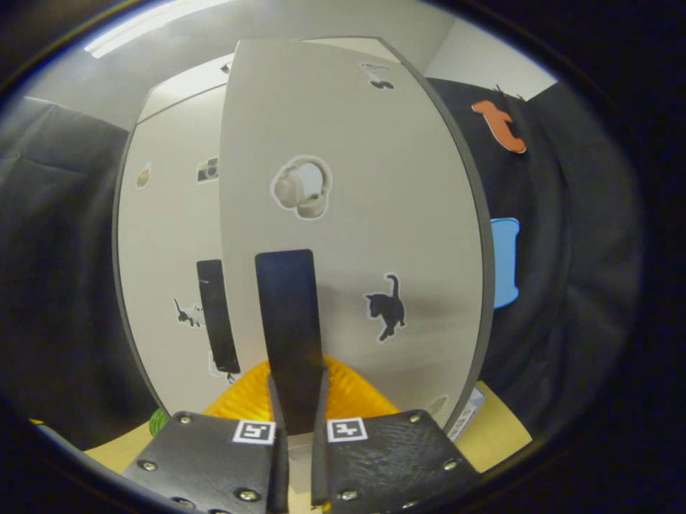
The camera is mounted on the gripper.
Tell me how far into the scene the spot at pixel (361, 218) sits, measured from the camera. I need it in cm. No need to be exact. Around 24 cm.
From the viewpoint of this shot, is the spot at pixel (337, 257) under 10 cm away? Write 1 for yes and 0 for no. 0
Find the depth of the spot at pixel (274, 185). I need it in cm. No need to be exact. Around 22 cm.
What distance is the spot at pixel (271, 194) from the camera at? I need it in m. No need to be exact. Around 0.22 m.
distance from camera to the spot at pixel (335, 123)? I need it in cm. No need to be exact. Around 24 cm.
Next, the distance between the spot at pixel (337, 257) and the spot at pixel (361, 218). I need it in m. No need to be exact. Around 0.05 m.
